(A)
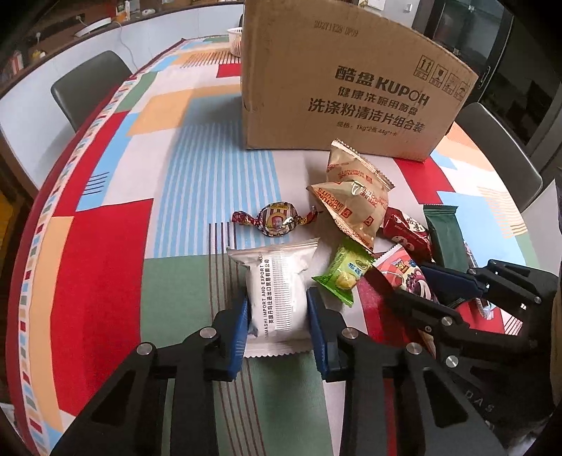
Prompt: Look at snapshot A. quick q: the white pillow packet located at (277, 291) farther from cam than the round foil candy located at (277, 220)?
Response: No.

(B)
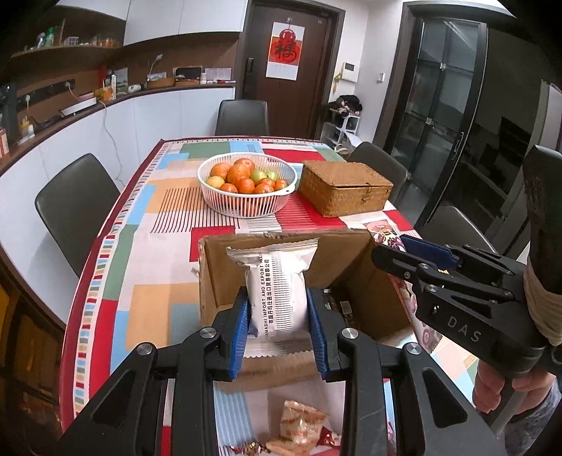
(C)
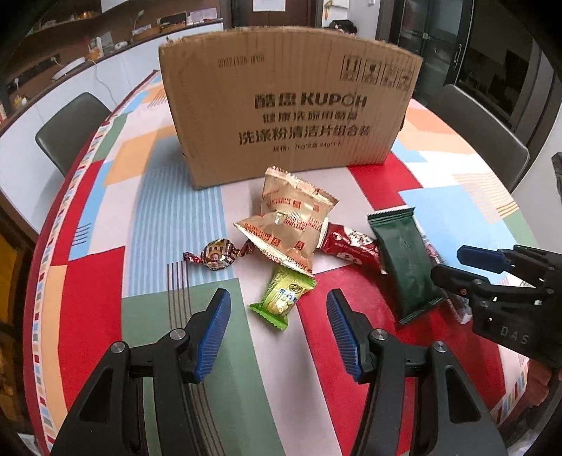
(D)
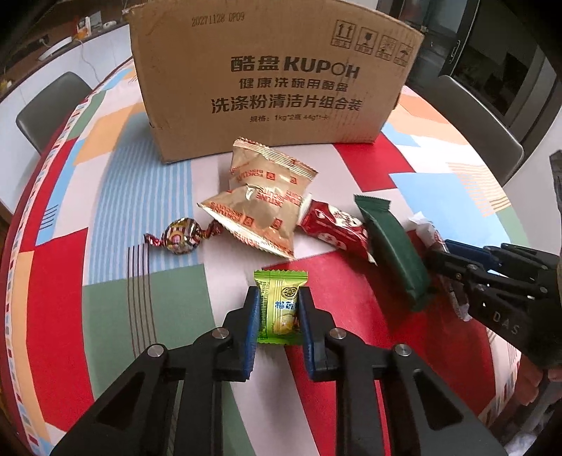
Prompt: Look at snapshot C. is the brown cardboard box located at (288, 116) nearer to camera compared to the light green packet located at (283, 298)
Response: No.

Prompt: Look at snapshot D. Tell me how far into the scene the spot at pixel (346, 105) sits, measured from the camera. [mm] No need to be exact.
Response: Approximately 164 millimetres.

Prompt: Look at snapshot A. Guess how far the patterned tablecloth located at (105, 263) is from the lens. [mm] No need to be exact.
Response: It's roughly 126 millimetres from the lens.

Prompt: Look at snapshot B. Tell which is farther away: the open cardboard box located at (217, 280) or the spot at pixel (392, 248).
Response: My answer is the open cardboard box located at (217, 280).

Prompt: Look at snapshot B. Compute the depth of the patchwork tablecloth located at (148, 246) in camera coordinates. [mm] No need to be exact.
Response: Around 395 millimetres.

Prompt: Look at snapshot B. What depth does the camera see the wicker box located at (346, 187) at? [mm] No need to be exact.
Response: Its depth is about 508 millimetres.

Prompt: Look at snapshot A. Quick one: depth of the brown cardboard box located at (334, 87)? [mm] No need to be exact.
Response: Around 138 millimetres.

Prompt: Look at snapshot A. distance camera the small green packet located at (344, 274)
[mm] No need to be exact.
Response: The camera is 128 millimetres from the small green packet located at (344, 274).

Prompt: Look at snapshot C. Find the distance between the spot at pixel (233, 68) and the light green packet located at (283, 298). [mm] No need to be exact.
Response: About 168 millimetres, straight-line.

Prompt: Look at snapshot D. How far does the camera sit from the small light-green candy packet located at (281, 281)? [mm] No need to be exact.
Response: Maybe 120 millimetres.

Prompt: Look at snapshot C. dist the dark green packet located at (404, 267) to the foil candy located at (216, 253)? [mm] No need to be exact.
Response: They're about 144 millimetres apart.

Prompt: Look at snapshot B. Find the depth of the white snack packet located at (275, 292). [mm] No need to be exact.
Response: 103 millimetres.

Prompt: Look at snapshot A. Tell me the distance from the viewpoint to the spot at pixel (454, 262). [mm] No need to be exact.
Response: Somewhere near 135 millimetres.

